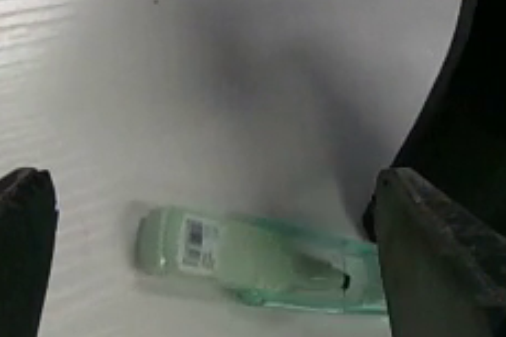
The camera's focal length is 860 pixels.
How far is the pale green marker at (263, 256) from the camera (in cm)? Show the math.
Physical size ≈ 2.6 cm
Edge pixels: (258, 305), (268, 222)
Size in the image = √((268 - 258)² + (305 - 222)²) = 84 px
Depth = focal length × physical size / size in the image = 860 × 2.6 / 84 = 26.6 cm
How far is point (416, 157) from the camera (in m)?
0.29
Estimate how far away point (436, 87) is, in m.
0.29
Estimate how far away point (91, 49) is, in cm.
25.6
